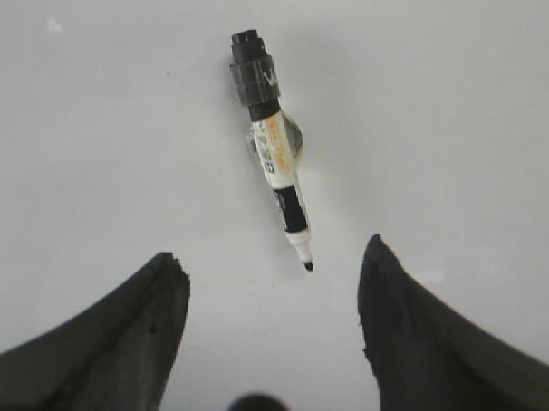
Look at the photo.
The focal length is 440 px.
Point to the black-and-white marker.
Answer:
(273, 158)
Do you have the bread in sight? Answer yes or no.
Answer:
No.
